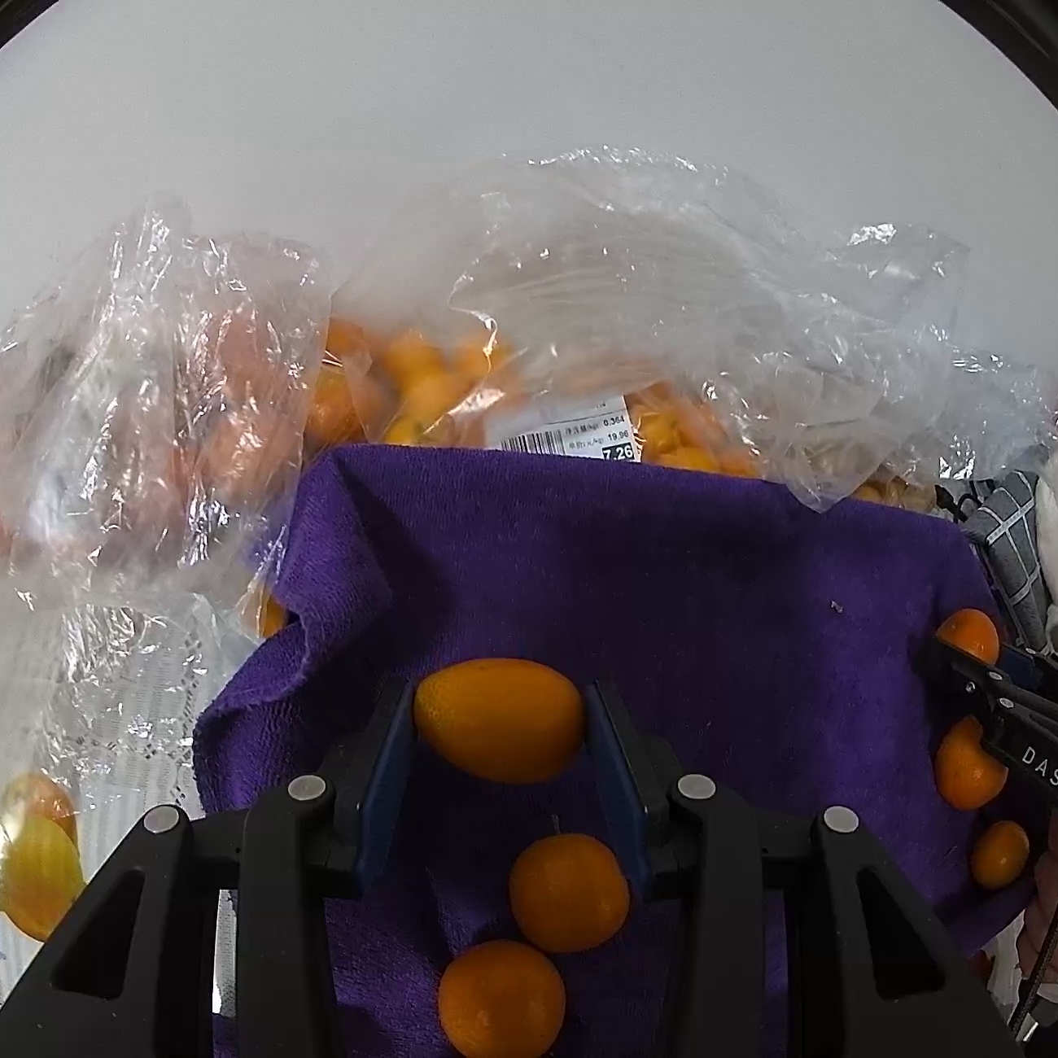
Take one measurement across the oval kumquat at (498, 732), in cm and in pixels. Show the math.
Actual size ≈ 3.0 cm
Opposite edges: (496, 782), (501, 658)
Apparent size = sqrt((501 - 496)^2 + (782 - 658)^2) = 124 px
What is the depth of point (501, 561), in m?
0.17
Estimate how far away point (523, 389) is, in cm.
17.4
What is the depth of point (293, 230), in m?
0.18
